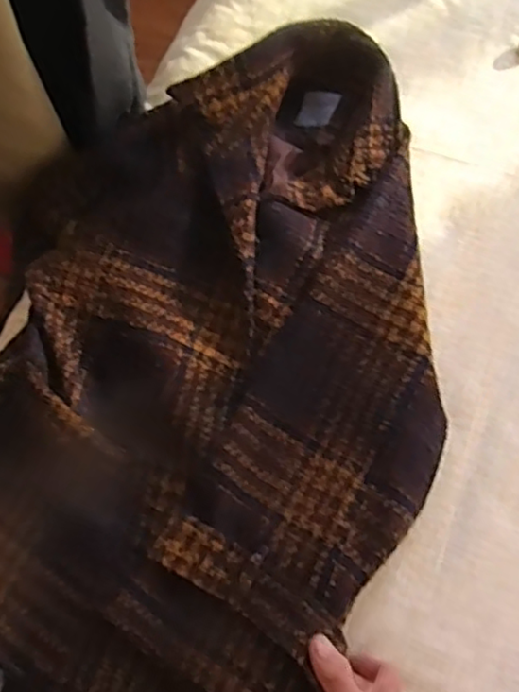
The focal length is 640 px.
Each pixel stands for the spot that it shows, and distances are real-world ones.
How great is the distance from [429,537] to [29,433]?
1.342 feet

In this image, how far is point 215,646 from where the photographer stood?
59.0 cm

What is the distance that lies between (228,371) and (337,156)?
0.282m

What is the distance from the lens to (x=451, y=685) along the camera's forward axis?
0.629 m

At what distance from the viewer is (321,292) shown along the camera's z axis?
68.9 centimetres

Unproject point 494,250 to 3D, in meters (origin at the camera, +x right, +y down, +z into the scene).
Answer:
(0.274, -0.113, 0.750)

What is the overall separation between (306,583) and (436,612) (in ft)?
0.446

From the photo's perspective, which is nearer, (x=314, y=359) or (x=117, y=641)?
(x=117, y=641)

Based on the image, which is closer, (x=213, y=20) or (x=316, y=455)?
(x=316, y=455)

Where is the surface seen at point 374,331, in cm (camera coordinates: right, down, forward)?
(12.1, -1.7, 68.4)

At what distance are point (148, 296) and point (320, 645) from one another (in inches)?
14.60

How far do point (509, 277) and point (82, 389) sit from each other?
49.0cm

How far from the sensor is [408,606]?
0.643m

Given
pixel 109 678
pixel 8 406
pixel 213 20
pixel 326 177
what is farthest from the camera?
pixel 213 20

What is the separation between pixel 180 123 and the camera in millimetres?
723

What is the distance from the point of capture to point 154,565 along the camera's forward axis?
601 millimetres

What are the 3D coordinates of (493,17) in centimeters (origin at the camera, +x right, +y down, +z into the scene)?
(31.4, -44.1, 82.8)

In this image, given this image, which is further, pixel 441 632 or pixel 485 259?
pixel 485 259

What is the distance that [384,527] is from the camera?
61.5 centimetres

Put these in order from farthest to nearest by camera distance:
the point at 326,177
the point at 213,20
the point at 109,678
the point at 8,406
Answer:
the point at 213,20 → the point at 326,177 → the point at 8,406 → the point at 109,678

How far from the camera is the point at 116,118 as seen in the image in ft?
2.407

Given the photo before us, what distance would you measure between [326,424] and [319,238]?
0.209 metres

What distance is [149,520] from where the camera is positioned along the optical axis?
64.4cm
